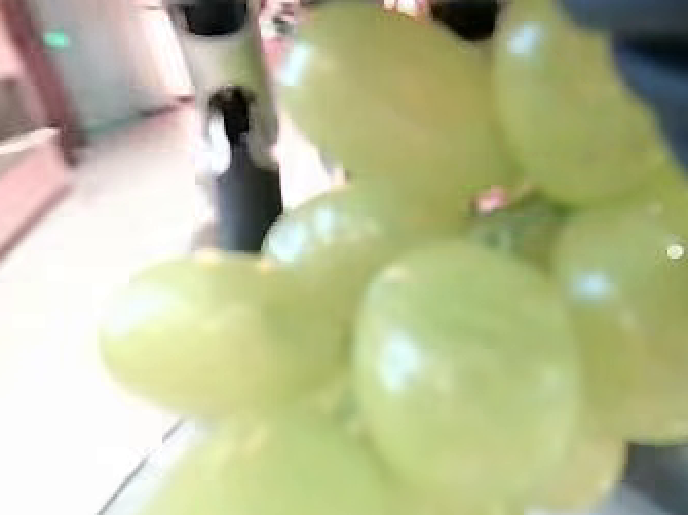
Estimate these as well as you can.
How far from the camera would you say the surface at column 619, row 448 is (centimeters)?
8.2 cm.
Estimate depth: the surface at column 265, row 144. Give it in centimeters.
The surface at column 265, row 144 sits about 12.4 cm away.
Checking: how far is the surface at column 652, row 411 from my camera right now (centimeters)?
Depth: 7.7 cm.
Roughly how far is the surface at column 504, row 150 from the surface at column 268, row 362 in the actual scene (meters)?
About 0.045 m, straight-line.
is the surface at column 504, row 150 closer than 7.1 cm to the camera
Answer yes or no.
no
